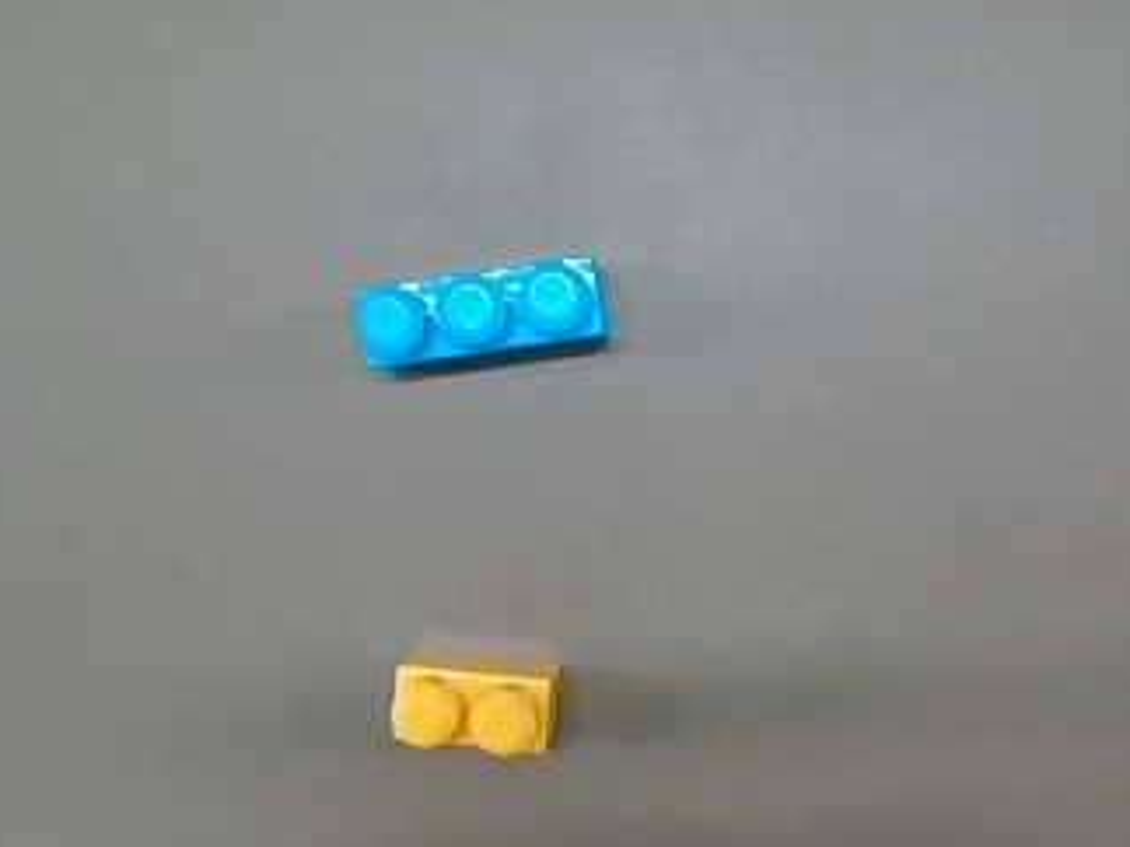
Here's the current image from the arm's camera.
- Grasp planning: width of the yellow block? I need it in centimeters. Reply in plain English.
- roughly 3.6 cm
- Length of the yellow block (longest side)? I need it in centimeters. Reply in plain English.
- I'd guess 6.4 cm.
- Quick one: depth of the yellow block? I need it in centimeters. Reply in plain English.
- The yellow block sits about 54.1 cm away.
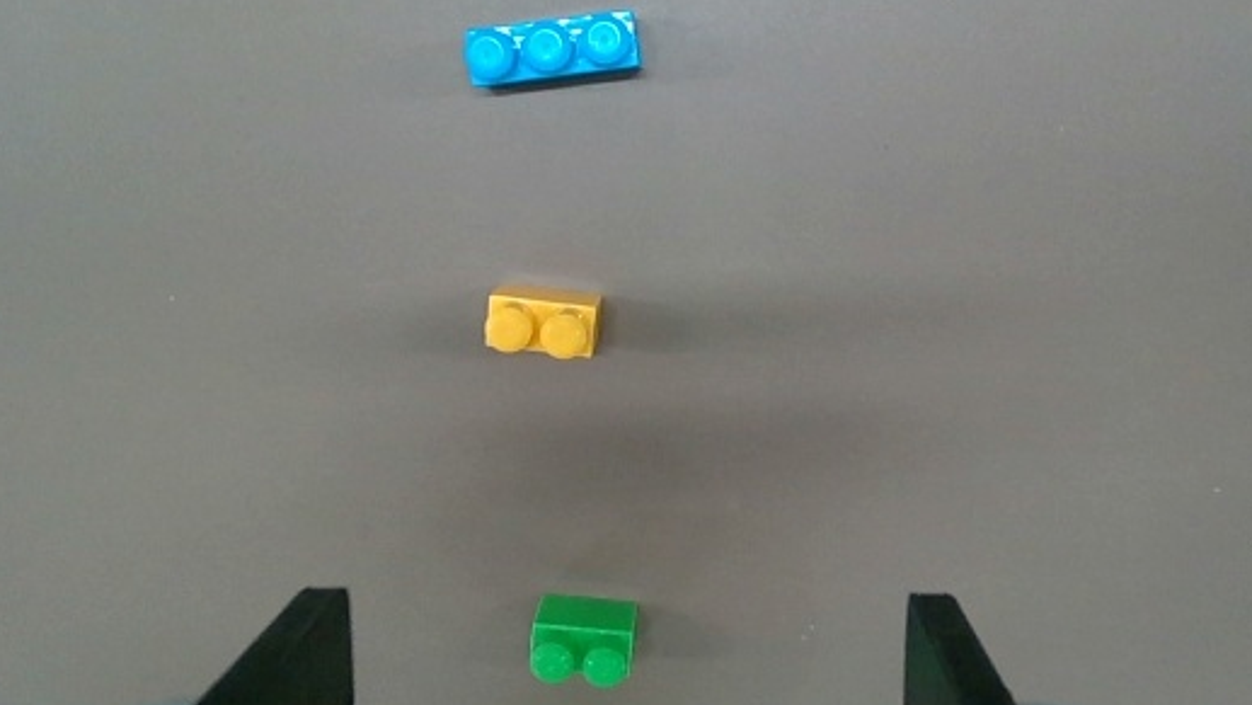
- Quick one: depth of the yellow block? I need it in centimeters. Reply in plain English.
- The yellow block sits about 53.7 cm away.
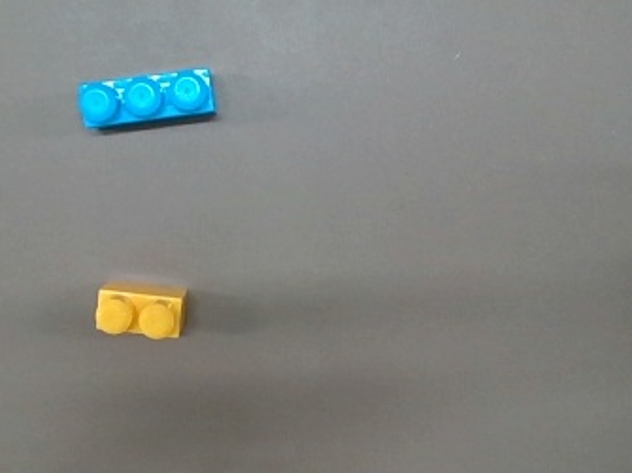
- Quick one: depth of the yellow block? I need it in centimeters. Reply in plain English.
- The yellow block sits about 54.6 cm away.
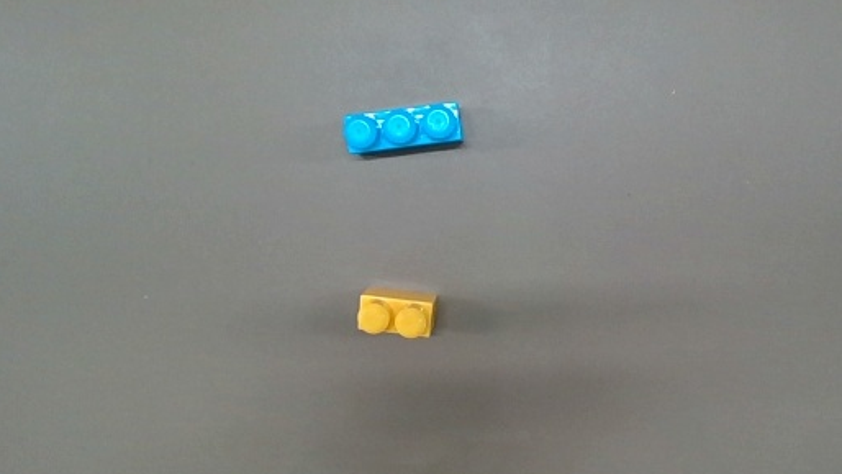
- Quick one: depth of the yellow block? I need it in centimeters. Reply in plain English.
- The yellow block sits about 53.5 cm away.
